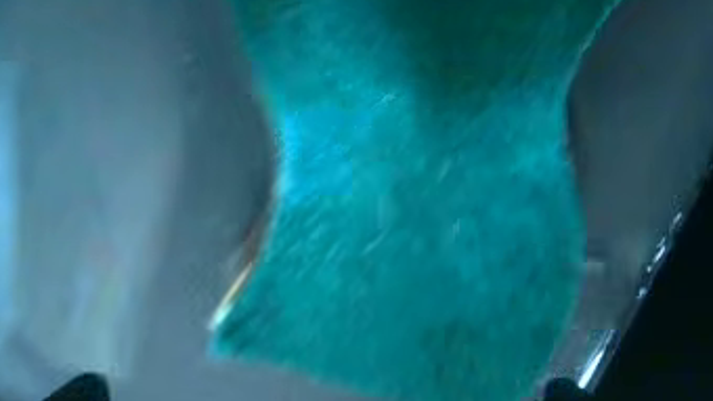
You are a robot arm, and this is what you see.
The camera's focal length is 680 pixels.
Input: How far into the scene is the surface at (397, 137), counting from the camera? Tell me briefly.
Output: About 4.6 in.
Input: Please determine how far apart the surface at (397, 137) and the surface at (227, 229) are. Tell me briefly.
Output: About 2.5 in.
Input: Compute the depth of the surface at (24, 91) in camera coordinates. Tell me briefly.
Output: Looks like 5.9 in.
Input: What depth does the camera see the surface at (355, 85) at? Tell me briefly.
Output: Depth: 4.4 in.
